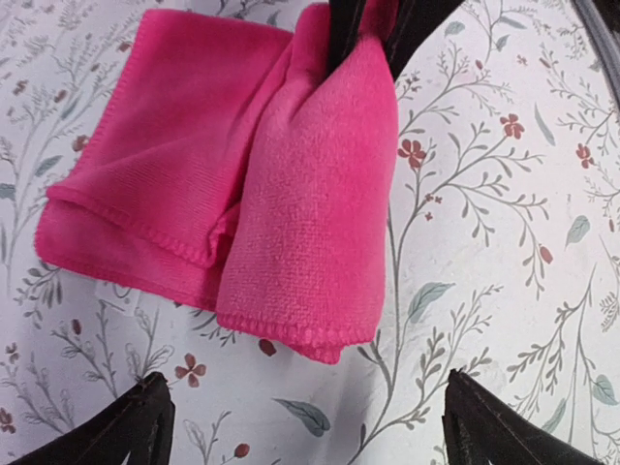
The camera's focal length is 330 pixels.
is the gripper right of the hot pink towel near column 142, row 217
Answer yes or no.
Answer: yes
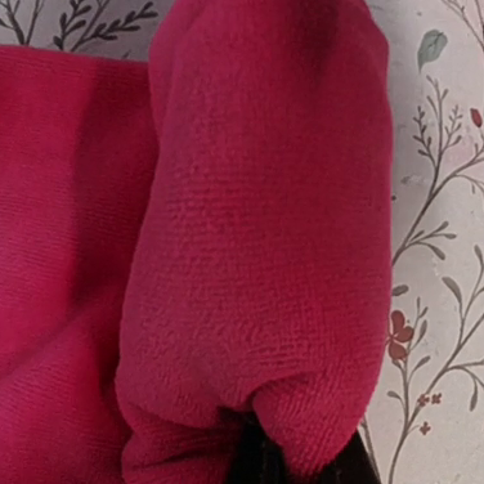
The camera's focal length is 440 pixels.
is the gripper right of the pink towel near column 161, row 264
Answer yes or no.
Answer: yes
